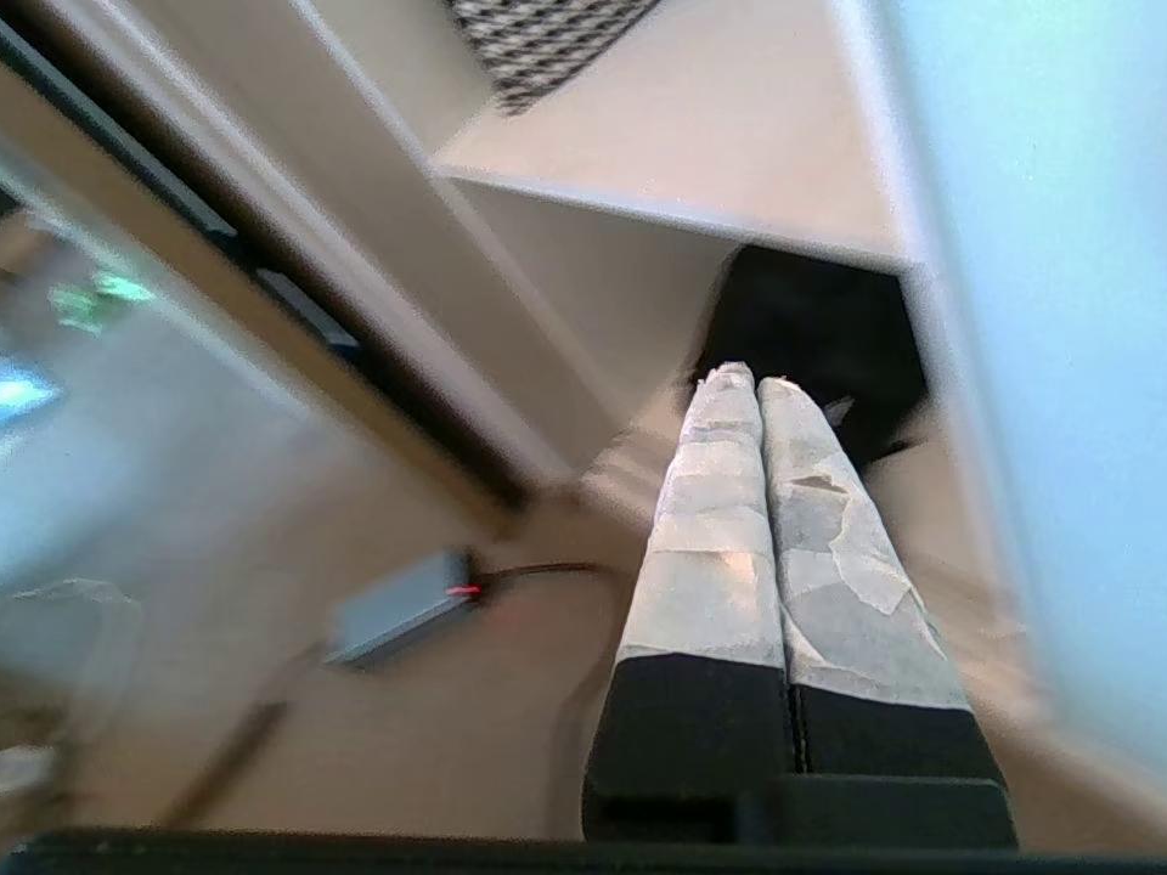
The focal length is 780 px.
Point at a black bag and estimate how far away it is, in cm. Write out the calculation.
Pixel: (807, 317)
Opposite edges: (713, 304), (927, 394)
Apparent size = √((927 - 713)² + (394 - 304)²) = 232 px
Real size ≈ 29.5 cm
Depth = focal length · real size / apparent size = 780 · 29.5 / 232 = 99.2 cm
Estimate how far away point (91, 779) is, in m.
1.313
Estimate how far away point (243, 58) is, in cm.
66.9
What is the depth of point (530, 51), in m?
0.736
